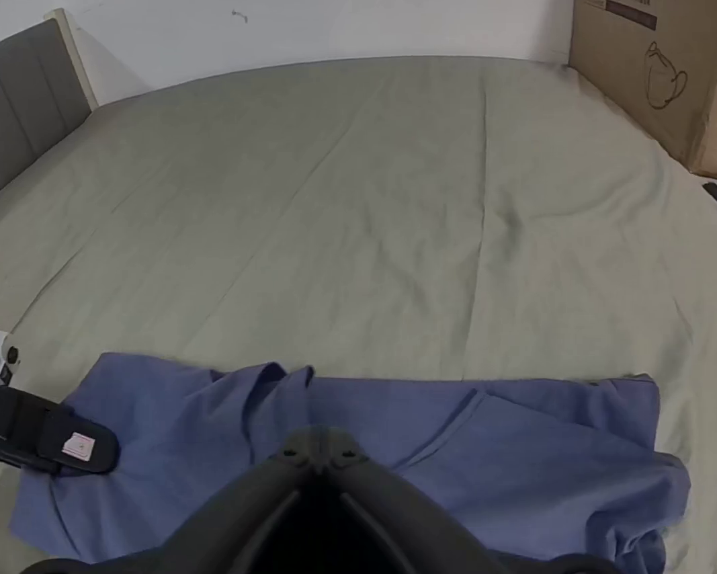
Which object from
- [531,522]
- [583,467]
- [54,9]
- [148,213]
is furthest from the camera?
[54,9]

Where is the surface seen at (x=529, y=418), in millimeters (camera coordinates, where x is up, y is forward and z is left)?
(-92, 245, -121)

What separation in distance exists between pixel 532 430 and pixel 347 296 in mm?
188

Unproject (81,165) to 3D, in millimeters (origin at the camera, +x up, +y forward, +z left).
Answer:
(251, 626, 570)

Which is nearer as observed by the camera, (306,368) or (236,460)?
(236,460)

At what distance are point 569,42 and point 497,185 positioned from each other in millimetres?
826

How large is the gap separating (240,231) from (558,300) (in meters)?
0.335

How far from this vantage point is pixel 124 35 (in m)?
0.855

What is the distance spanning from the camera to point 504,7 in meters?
0.806

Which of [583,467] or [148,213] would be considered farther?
[148,213]

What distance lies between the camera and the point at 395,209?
0.420 metres

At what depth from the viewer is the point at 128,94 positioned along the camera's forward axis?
1.002m

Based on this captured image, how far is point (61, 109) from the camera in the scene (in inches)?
32.84

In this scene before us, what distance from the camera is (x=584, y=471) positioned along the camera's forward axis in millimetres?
208

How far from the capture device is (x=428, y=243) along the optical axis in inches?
14.88

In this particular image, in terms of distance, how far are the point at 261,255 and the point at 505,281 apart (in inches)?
9.45

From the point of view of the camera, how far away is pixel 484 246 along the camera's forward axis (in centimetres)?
37.1

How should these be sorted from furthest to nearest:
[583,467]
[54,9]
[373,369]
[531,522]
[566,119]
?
[54,9] > [566,119] > [373,369] > [583,467] > [531,522]

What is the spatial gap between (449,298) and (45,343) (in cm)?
41.2

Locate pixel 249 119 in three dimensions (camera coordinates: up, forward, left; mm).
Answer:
(314, 653, 200)

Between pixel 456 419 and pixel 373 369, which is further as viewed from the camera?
pixel 373 369

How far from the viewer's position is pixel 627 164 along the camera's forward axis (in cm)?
47.9

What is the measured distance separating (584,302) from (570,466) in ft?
0.516
